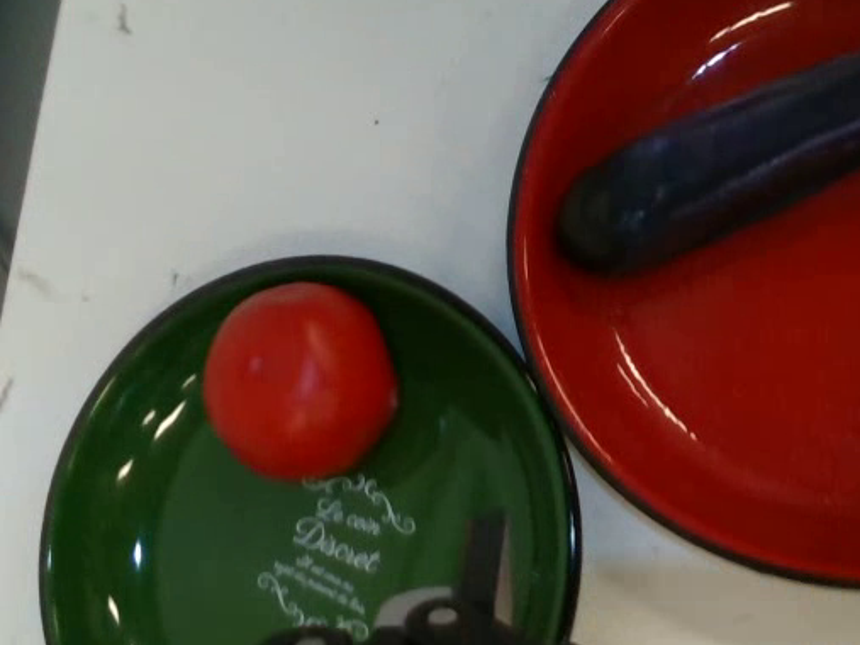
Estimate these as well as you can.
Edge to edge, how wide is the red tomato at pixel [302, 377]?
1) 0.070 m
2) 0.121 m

1) 0.070 m

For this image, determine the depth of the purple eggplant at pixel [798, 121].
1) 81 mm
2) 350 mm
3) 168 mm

2) 350 mm

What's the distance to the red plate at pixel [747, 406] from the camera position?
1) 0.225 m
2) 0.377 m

2) 0.377 m

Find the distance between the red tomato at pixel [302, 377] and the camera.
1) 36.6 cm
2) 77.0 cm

1) 36.6 cm

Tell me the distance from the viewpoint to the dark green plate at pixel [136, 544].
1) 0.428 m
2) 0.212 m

1) 0.428 m

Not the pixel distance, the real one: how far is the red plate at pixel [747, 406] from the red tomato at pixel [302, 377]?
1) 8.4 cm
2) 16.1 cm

2) 16.1 cm

